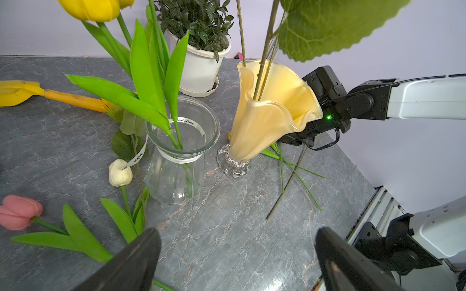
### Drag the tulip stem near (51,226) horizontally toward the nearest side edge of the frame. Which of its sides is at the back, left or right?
right

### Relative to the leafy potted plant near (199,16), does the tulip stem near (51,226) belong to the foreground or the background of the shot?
the foreground

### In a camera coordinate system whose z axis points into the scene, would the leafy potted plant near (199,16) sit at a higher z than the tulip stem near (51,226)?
yes

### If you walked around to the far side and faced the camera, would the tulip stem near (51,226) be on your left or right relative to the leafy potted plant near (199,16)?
right

